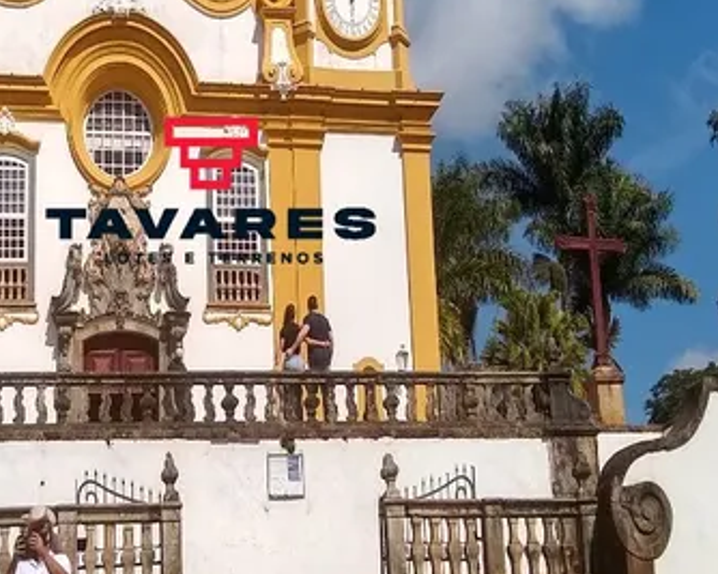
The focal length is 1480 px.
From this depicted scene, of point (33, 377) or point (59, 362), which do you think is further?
point (59, 362)

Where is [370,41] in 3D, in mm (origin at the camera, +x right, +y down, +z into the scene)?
(192, -3984, 23994)

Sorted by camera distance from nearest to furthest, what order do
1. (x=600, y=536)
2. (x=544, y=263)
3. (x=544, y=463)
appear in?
(x=600, y=536) → (x=544, y=463) → (x=544, y=263)

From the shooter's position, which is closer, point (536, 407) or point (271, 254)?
point (536, 407)

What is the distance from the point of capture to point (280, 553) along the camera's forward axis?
48.5ft

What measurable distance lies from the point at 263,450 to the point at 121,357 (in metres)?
6.57

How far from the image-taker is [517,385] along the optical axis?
16802 millimetres

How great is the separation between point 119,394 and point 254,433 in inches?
65.8

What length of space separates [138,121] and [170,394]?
8173 mm

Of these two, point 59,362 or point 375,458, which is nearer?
point 375,458

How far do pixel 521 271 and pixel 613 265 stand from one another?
7.79 feet

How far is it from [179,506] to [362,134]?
11148 mm

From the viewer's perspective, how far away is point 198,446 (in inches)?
593

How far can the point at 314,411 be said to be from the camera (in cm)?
1615

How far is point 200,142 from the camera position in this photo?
22602mm

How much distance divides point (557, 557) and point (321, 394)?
3.64 meters

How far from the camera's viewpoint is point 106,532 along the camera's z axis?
1285 cm

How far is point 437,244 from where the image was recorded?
31.4 meters

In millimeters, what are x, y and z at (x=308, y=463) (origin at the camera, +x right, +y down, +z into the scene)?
(-524, 1785, 15204)

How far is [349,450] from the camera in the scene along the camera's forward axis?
50.7 feet

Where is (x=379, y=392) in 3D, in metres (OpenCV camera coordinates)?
(0.22, 1.17, 16.83)

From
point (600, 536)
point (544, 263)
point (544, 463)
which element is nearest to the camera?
point (600, 536)

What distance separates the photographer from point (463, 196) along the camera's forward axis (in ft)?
105
